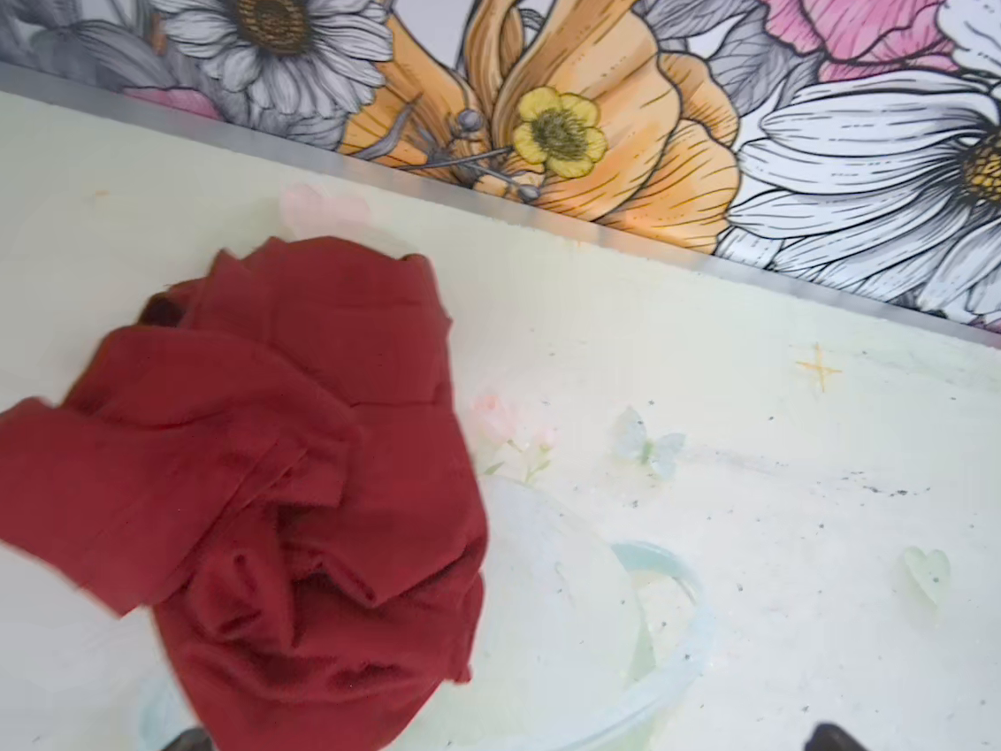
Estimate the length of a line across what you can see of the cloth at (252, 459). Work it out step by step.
Actual span ≈ 16.8 cm
Endpoints: (132, 324), (452, 684)
Span in the image = √((452 - 132)² + (684 - 324)²) = 482 px
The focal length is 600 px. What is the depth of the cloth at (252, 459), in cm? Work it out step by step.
Depth = focal length · actual span / span in the image = 600 · 16.8 / 482 = 20.9 cm
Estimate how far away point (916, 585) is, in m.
0.368
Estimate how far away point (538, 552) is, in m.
0.318
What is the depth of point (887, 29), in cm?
29.1
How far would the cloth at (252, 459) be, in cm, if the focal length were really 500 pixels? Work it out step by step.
Depth = focal length · actual span / span in the image = 500 · 16.8 / 482 = 17.4 cm
